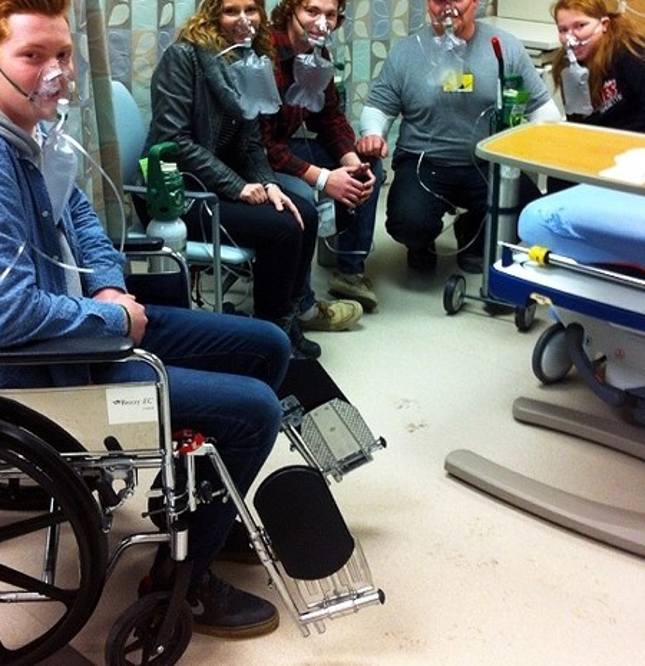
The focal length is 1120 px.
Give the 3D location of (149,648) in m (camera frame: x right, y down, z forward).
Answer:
(-0.30, 0.54, 1.94)

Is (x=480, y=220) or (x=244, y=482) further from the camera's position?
(x=480, y=220)

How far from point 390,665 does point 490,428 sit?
94cm

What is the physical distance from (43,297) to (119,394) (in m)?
0.20

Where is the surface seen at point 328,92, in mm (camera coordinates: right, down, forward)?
(20, -731, 3378)

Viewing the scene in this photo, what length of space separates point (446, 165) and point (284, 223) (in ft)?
2.63

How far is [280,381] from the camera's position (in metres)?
2.22

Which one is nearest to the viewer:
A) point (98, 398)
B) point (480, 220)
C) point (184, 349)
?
point (98, 398)

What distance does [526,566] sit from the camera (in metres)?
2.30

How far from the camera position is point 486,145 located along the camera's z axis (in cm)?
240

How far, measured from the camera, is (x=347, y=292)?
3.53 metres

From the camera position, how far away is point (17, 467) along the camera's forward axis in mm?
1743

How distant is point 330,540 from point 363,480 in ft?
2.18

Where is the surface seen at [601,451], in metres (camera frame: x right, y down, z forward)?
(0.68, 0.29, 2.74)

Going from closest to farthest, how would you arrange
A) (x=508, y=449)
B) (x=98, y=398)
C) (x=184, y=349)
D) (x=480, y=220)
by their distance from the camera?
(x=98, y=398) → (x=184, y=349) → (x=508, y=449) → (x=480, y=220)

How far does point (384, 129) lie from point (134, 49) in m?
0.85

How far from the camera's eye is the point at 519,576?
227 cm

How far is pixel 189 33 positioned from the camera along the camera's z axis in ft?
9.81

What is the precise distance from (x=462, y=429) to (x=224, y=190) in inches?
35.5

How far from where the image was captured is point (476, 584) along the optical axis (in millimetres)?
2239

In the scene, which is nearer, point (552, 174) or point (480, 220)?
point (552, 174)

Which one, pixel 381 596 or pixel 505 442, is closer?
pixel 381 596

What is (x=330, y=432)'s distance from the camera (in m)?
2.17
